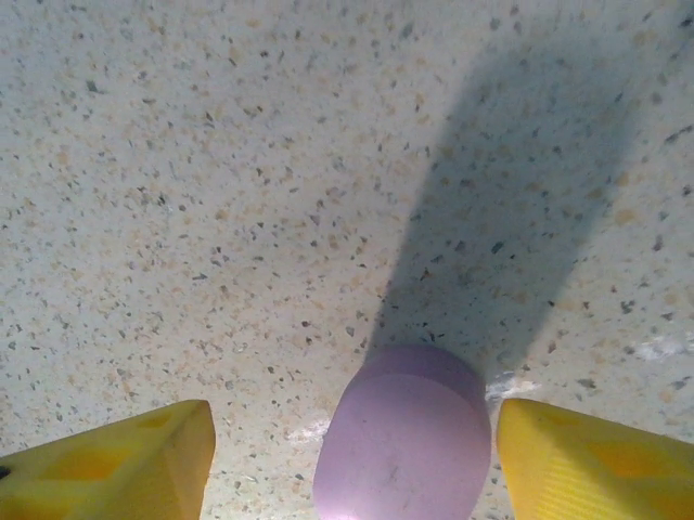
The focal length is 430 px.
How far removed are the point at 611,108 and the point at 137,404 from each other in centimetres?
17.6

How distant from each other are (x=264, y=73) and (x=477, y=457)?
11.3 cm

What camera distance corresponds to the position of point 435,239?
0.375 ft

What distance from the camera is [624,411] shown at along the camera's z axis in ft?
0.363

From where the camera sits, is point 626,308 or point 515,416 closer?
point 515,416

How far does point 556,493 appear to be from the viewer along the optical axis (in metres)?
0.068

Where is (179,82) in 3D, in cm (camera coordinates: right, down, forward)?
(-5.0, -5.3, 12.4)

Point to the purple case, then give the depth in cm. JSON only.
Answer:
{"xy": [401, 444], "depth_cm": 10.3}

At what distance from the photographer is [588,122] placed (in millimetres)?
99

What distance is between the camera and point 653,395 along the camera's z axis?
10.8cm

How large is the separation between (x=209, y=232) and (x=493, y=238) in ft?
0.276

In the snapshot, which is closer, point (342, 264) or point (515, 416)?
point (515, 416)

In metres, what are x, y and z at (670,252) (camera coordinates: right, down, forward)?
(0.077, -0.003, 0.100)

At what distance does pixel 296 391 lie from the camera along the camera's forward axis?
13.7 cm

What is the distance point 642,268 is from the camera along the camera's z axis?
0.335 ft

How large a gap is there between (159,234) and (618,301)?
134mm

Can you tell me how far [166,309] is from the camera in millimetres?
144
